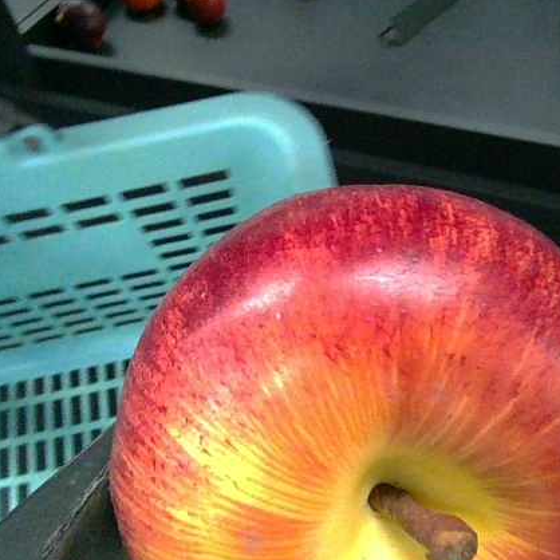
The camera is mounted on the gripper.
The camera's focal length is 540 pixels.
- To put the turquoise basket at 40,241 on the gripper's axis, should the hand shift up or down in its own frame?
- Down.
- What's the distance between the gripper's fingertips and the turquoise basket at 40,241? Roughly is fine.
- About 248 mm.
